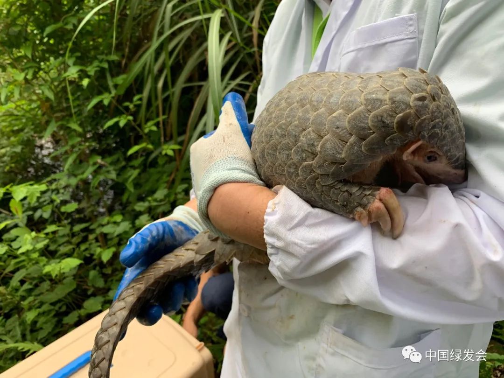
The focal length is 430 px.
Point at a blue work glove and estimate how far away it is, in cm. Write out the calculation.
Pixel: (224, 156)
Edge pixels: (202, 222), (241, 96)
Size in pixels = √((241 − 202)² + (222 − 96)²) = 132 px
Real size ≈ 17.7 cm
Distance from the camera = focal length × real size / size in pixels = 430 × 17.7 / 132 = 57.7 cm
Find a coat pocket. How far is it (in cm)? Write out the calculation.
Pixel: (381, 45)
Edge pixels: (340, 61), (417, 33)
Size in pixels = √((417 − 340)² + (61 − 33)²) = 82 px
Real size ≈ 9.8 cm
Distance from the camera = focal length × real size / size in pixels = 430 × 9.8 / 82 = 51.4 cm
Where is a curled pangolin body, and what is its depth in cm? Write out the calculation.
Pixel: (350, 131)
Edge pixels: (253, 156), (454, 104)
Size in pixels = √((454 − 253)² + (156 − 104)²) = 208 px
Real size ≈ 21.7 cm
Distance from the camera = focal length × real size / size in pixels = 430 × 21.7 / 208 = 44.9 cm
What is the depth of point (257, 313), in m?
0.625
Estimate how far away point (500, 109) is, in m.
0.428
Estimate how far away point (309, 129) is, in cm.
46.4
